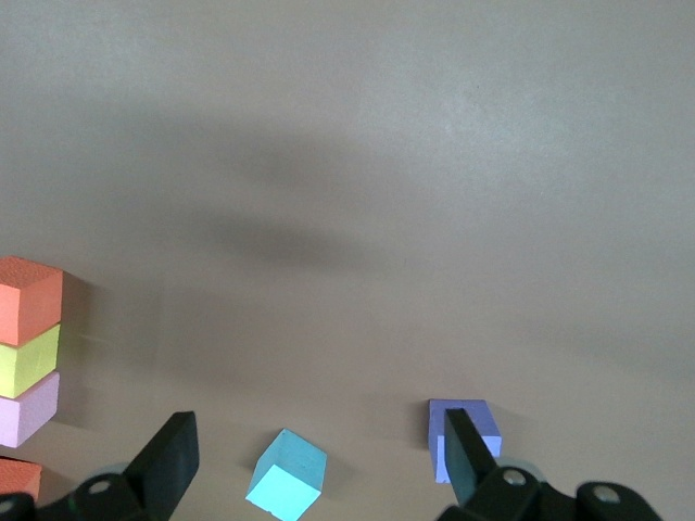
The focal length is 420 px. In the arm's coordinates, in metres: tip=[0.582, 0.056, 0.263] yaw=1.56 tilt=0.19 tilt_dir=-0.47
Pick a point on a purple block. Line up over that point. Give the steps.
Purple block: pixel (479, 411)
Spot straight below the gripper: (358, 247)
Gap right in the image ≈ 0.129 m
Gap up in the image ≈ -0.175 m
Image right, in the arm's axes = (cos(yaw), sin(yaw)) = (cos(1.56), sin(1.56)) = (0.011, 1.000)
Image up, in the arm's axes = (-sin(yaw), cos(yaw)) = (-1.000, 0.011)
Move = gap right × image right + gap up × image up = 0.129 × (0.011, 1.000) + (-0.175) × (-1.000, 0.011) = (0.176, 0.127) m
New position = tip + move = (0.582, 0.056) + (0.176, 0.127) = (0.758, 0.183) m
Length of the move = √(0.176² + 0.127²) = 0.217 m
Lined up before the move (within 0.02 m)? 0.217 ≥ 0.02, so no
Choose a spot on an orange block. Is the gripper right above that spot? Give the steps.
Orange block: pixel (29, 284)
Spot straight below the gripper: (358, 247)
Gap right in the image ≈ -0.318 m
Gap up in the image ≈ -0.029 m
Image right, in the arm's axes = (cos(yaw), sin(yaw)) = (cos(1.56), sin(1.56)) = (0.011, 1.000)
Image up, in the arm's axes = (-sin(yaw), cos(yaw)) = (-1.000, 0.011)
Move = gap right × image right + gap up × image up = -0.318 × (0.011, 1.000) + (-0.029) × (-1.000, 0.011) = (0.026, -0.318) m
New position = tip + move = (0.582, 0.056) + (0.026, -0.318) = (0.608, -0.262) m
Length of the move = √(0.026² + (-0.318)²) = 0.319 m
Lined up (within 0.02 m)? 0.319 ≥ 0.02, so no
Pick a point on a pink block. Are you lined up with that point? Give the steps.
Pink block: pixel (25, 413)
Spot straight below the gripper: (358, 247)
Gap right in the image ≈ -0.352 m
Gap up in the image ≈ -0.173 m
Image right, in the arm's axes = (cos(yaw), sin(yaw)) = (cos(1.56), sin(1.56)) = (0.011, 1.000)
Image up, in the arm's axes = (-sin(yaw), cos(yaw)) = (-1.000, 0.011)
Move = gap right × image right + gap up × image up = -0.352 × (0.011, 1.000) + (-0.173) × (-1.000, 0.011) = (0.169, -0.354) m
New position = tip + move = (0.582, 0.056) + (0.169, -0.354) = (0.751, -0.298) m
Length of the move = √(0.169² + (-0.354)²) = 0.392 m
Lined up (within 0.02 m)? 0.392 ≥ 0.02, so no
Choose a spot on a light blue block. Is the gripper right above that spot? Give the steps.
Light blue block: pixel (286, 485)
Spot straight below the gripper: (358, 247)
Gap right in the image ≈ -0.074 m
Gap up in the image ≈ -0.247 m
Image right, in the arm's axes = (cos(yaw), sin(yaw)) = (cos(1.56), sin(1.56)) = (0.011, 1.000)
Image up, in the arm's axes = (-sin(yaw), cos(yaw)) = (-1.000, 0.011)
Move = gap right × image right + gap up × image up = -0.074 × (0.011, 1.000) + (-0.247) × (-1.000, 0.011) = (0.246, -0.077) m
New position = tip + move = (0.582, 0.056) + (0.246, -0.077) = (0.828, -0.021) m
Length of the move = √(0.246² + (-0.077)²) = 0.258 m
Lined up (within 0.02 m)? 0.258 ≥ 0.02, so no
